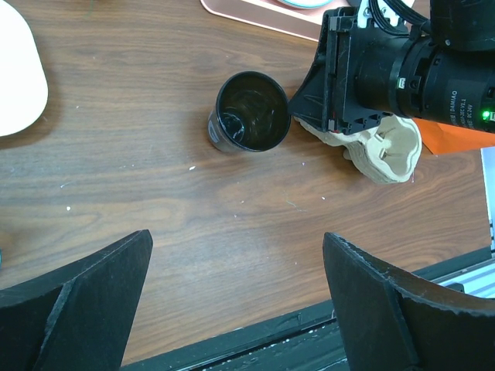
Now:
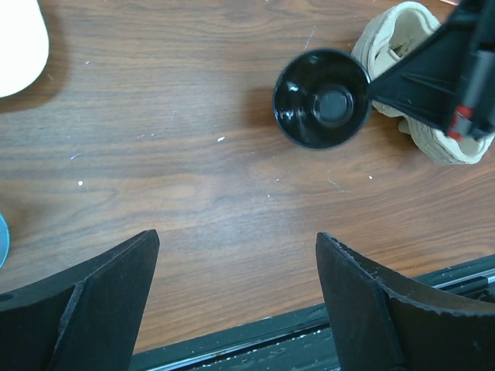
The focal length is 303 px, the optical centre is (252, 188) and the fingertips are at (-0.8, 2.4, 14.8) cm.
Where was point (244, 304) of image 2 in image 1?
[217, 316]
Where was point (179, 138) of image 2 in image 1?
[155, 168]
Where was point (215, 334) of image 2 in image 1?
[191, 346]
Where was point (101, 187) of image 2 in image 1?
[87, 211]
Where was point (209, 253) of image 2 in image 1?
[183, 269]
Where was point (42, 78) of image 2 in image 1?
[39, 120]
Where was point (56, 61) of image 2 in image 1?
[51, 106]
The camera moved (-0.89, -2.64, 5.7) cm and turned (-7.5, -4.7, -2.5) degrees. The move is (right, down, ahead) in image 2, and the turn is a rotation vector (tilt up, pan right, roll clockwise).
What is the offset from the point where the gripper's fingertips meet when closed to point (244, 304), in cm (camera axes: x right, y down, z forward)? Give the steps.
Same point in image 1: (217, 316)
Lens distortion: small
With the camera's turn undone = (217, 316) rotated by (7.5, 4.7, 2.5) degrees = (239, 270)
Disparity in y = 270 − 304 = -34 px
Pixels from centre = 270 − 188 = 82 px
Depth = (focal length × move down − pixels from centre × move ahead) / disparity = (303 × (-2.64) − 82 × 5.7) / (-34) = (-799.92 − 467.4) / (-34) = -1267.32 / (-34) = 37.3 cm
Right of the camera ≈ -1.0 cm
Down from the camera ≈ 14.5 cm
From the fingertips = (right, down, depth) − fingertips = (-1.0, 14.5, 37.3) − (-0.8, 2.4, 14.8) = (-0.2, 12.1, 22.5) cm
Between the fingers? no
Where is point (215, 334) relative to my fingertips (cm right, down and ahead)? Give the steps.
Same point in image 1: (191, 346)
Lens distortion: small
With the camera's turn undone = (191, 346) rotated by (7.5, 4.7, 2.5) degrees = (214, 295)
Disparity in y = 295 − 334 = -39 px
Pixels from centre = 295 − 188 = 107 px
Depth = (focal length × move down − pixels from centre × move ahead) / disparity = (303 × (-2.64) − 107 × 5.7) / (-39) = (-799.92 − 609.9) / (-39) = -1409.82 / (-39) = 36.1 cm
Right of the camera ≈ -4.5 cm
Down from the camera ≈ 17.7 cm
From the fingertips = (right, down, depth) − fingertips = (-4.5, 17.7, 36.1) − (-0.8, 2.4, 14.8) = (-3.7, 15.3, 21.3) cm
Between the fingers? no
